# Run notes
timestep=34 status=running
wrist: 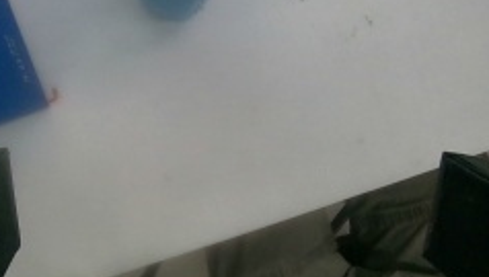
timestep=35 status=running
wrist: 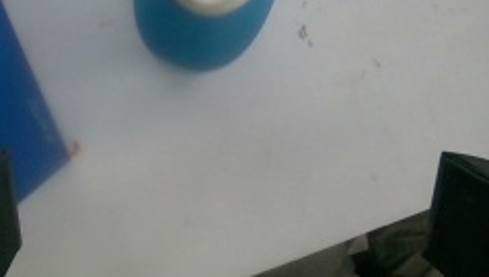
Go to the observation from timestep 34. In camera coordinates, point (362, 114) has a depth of 13.6 inches.
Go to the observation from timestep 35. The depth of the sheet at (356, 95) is 13.7 inches.
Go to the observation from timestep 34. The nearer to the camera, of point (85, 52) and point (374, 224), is point (85, 52).
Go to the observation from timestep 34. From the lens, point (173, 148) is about 12.8 inches away.
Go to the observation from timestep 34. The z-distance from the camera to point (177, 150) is 12.9 inches.
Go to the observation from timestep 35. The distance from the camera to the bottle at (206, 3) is 5.1 inches.
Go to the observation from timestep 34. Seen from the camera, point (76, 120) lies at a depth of 12.2 inches.
